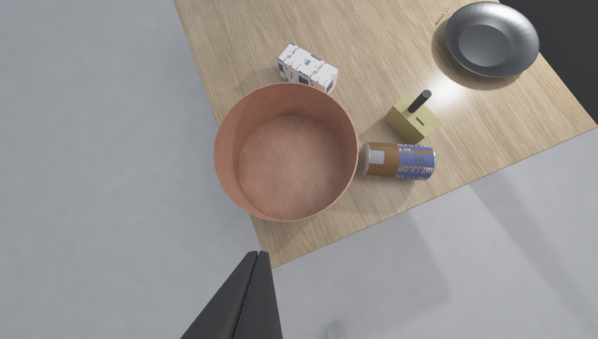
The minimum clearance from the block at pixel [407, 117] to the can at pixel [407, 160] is 1.2 cm.
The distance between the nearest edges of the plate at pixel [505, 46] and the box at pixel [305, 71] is 25.4 cm.
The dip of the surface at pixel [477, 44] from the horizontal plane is 0°.
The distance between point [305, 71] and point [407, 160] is 26.0 cm.
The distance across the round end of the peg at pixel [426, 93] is 1.6 cm.
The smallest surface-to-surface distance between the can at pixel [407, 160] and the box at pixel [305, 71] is 13.2 cm.
